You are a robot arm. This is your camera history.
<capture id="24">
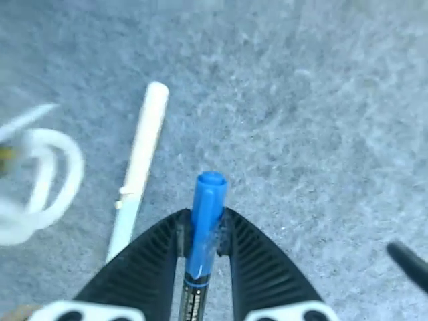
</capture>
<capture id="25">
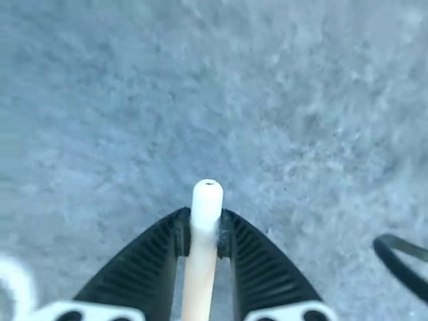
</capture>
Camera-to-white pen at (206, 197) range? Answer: about 0.12 m
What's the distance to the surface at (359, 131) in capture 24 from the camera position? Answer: about 0.18 m
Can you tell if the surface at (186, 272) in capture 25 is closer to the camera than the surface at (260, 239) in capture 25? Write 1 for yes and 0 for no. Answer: 0
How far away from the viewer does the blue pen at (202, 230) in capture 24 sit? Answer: about 0.12 m
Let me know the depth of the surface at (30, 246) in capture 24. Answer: about 0.22 m
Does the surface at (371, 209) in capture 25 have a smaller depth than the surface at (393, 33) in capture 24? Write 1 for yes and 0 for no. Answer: 1
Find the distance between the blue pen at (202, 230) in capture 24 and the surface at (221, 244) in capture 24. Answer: about 0.01 m
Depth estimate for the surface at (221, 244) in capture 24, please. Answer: about 0.12 m
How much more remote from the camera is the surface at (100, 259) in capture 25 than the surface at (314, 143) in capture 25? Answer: about 0.03 m
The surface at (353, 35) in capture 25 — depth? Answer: about 0.12 m
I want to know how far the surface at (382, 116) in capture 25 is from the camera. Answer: about 0.13 m
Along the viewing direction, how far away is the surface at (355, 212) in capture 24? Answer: about 0.20 m
